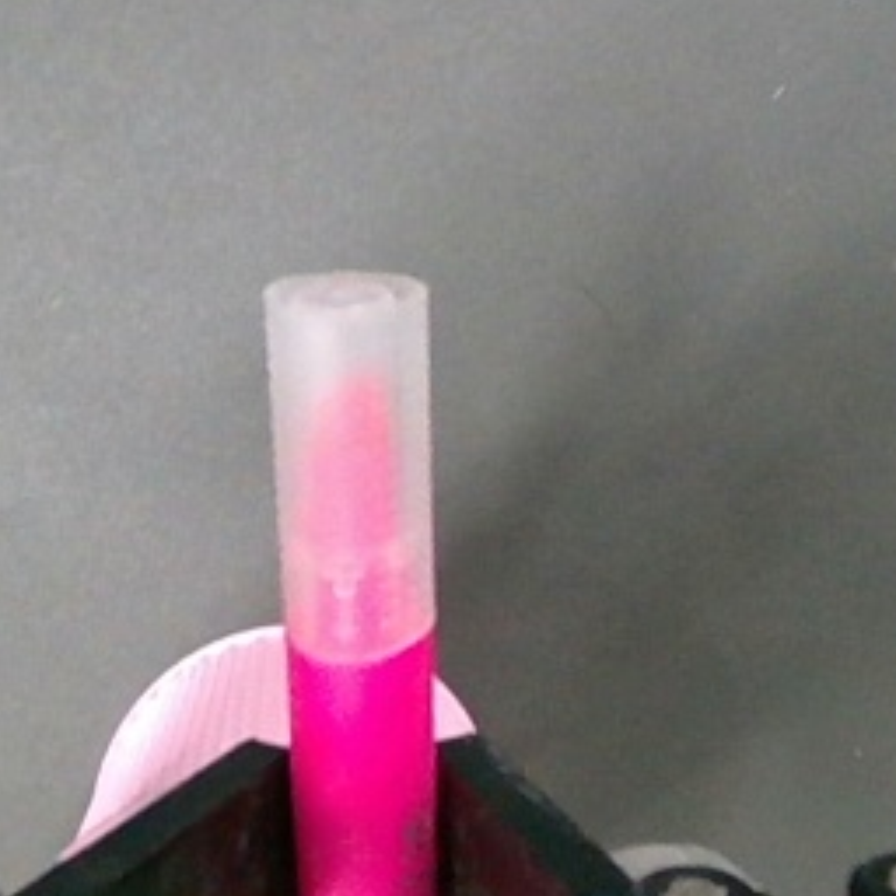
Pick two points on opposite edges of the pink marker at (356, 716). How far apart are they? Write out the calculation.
True span ≈ 1.3 cm
Edges: (291, 718), (428, 714)
Span in pixels = √((428 - 291)² + (718 - 714)²) = 137 px
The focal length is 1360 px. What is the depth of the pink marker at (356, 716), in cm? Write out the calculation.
Depth = focal length · true span / span in pixels = 1360 · 1.3 / 137 = 12.9 cm
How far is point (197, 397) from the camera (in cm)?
26.9
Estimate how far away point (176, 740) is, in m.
0.241
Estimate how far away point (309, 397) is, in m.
0.126
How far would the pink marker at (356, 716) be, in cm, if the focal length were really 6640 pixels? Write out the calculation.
Depth = focal length · true span / span in pixels = 6640 · 1.3 / 137 = 63.0 cm
